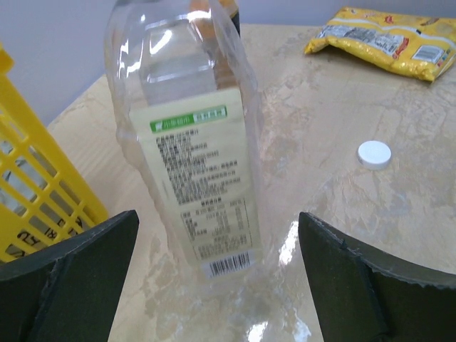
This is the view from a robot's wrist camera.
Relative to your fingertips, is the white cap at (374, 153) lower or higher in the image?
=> higher
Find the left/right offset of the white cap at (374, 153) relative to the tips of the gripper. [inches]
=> 7.5 in to the right
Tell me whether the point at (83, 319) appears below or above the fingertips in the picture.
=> below
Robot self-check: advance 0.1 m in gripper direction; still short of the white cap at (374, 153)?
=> yes
